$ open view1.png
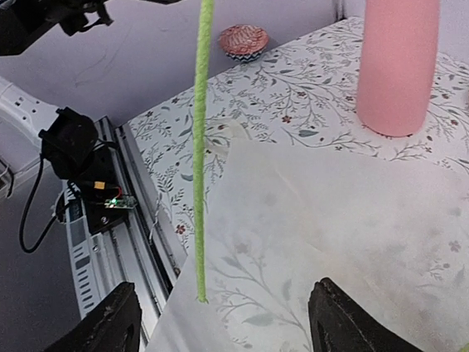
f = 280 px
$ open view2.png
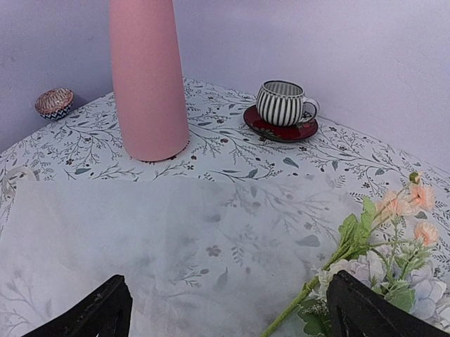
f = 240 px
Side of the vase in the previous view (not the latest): right.
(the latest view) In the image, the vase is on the left.
